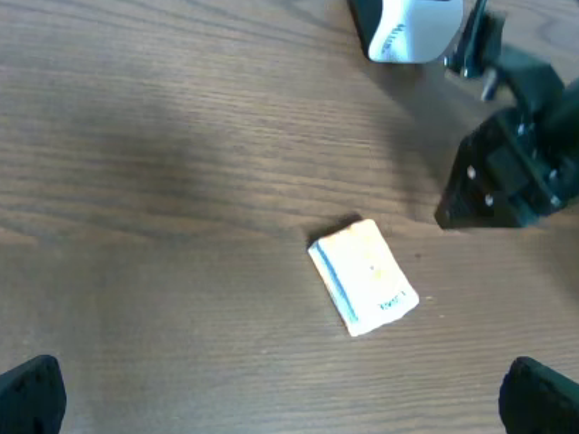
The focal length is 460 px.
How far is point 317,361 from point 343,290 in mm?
54

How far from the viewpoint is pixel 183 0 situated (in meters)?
0.416

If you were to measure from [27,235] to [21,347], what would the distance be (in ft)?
0.237

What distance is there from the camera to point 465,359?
0.364m

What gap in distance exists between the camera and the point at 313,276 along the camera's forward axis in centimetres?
35.2

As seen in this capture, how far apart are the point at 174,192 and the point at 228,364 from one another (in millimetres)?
130

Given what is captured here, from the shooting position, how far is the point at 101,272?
12.05 inches

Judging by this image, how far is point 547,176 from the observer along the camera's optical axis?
261 mm

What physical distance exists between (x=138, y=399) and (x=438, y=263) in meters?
0.256

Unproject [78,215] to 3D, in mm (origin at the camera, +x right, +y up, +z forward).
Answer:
(-146, 1, 315)

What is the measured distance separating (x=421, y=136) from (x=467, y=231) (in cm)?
10.0

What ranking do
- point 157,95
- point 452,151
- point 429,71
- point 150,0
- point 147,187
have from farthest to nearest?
point 429,71 > point 452,151 > point 150,0 > point 157,95 > point 147,187

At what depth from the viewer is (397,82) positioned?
0.458 m

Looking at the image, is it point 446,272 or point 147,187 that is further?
point 446,272

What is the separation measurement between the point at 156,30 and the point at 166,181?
14.5cm

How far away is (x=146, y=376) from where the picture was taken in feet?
0.952

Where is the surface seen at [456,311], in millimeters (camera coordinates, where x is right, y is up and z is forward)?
(137, -78, 379)

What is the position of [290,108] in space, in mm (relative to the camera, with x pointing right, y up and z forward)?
(1, 96, 406)

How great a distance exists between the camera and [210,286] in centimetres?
32.5

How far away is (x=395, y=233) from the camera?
1.276 feet

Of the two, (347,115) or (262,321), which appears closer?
(262,321)

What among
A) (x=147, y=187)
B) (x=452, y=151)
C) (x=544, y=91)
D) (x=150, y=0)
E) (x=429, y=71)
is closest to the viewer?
(x=544, y=91)
